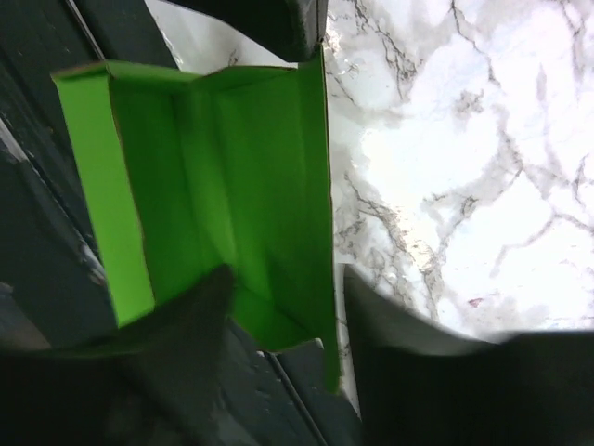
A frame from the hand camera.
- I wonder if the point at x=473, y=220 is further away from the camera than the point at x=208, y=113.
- yes
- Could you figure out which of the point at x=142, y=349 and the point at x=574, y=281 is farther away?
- the point at x=574, y=281
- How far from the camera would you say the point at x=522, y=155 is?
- about 217 mm
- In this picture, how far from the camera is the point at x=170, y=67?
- about 196 mm
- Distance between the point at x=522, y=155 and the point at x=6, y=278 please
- about 326 mm
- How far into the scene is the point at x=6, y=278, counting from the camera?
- about 225 mm
